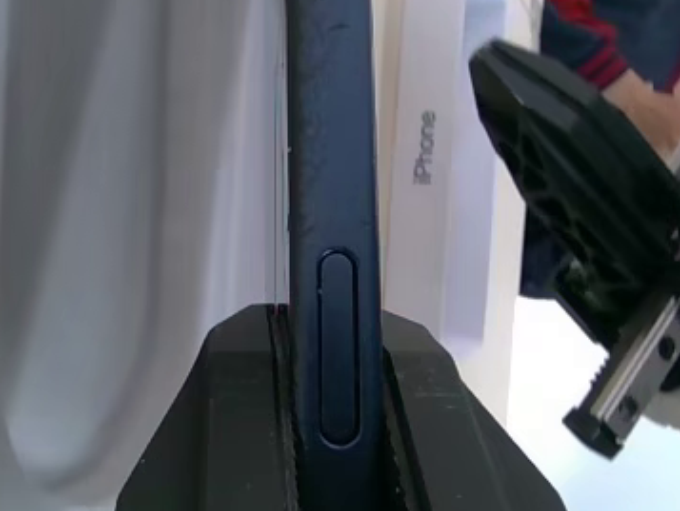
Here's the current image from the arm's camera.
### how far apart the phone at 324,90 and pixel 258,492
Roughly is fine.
0.04 m.

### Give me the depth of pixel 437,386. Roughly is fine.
0.08 m.

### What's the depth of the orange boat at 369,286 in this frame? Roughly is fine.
Orange boat not visible.

